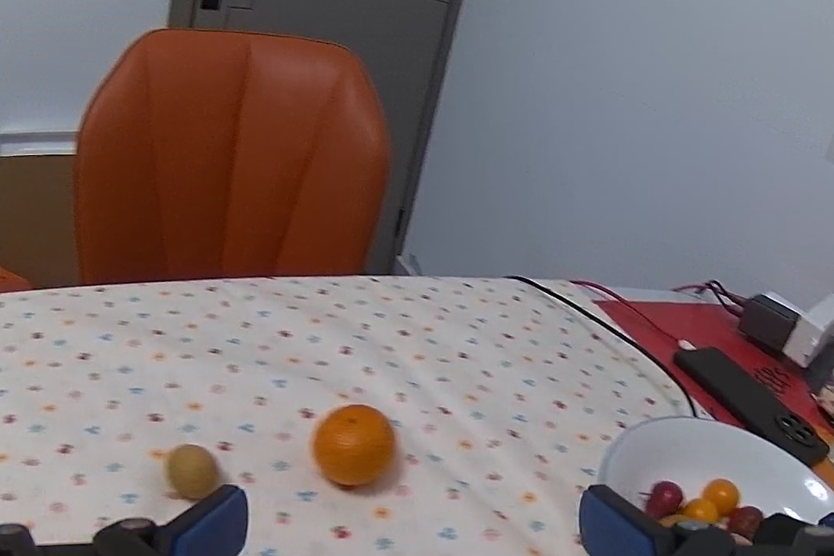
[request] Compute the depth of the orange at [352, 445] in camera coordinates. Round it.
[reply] about 29 centimetres
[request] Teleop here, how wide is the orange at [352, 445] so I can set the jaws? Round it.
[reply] about 4 centimetres
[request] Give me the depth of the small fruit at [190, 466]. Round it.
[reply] about 26 centimetres
